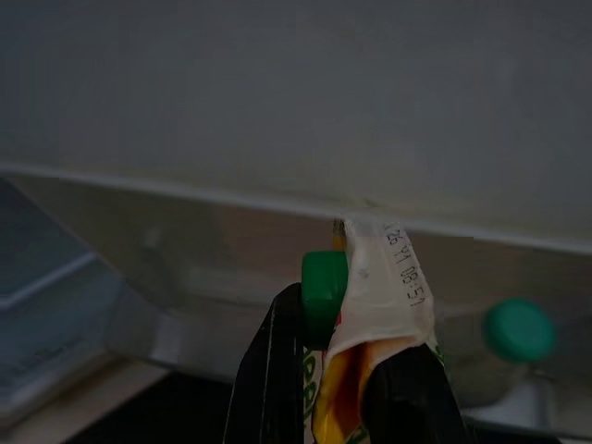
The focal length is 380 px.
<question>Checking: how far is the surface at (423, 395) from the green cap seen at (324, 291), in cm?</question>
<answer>3.0</answer>
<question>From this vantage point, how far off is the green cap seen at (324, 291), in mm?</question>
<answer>85</answer>
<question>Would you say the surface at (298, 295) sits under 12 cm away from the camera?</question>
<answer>Yes</answer>
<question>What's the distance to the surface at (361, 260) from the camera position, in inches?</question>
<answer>3.3</answer>
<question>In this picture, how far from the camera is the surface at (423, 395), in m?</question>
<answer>0.062</answer>
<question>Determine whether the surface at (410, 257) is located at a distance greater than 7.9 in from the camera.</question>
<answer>No</answer>
